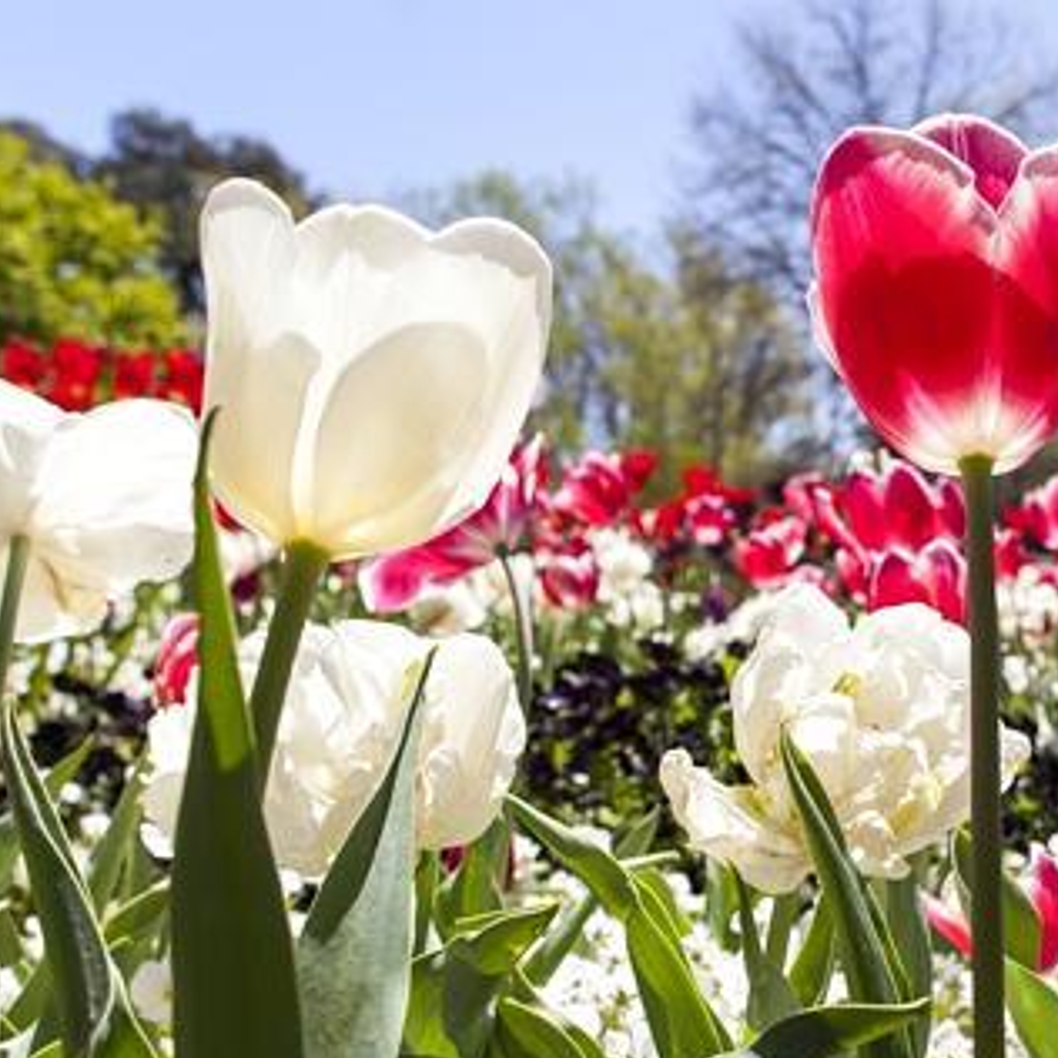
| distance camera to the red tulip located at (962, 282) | 52.0 centimetres. |
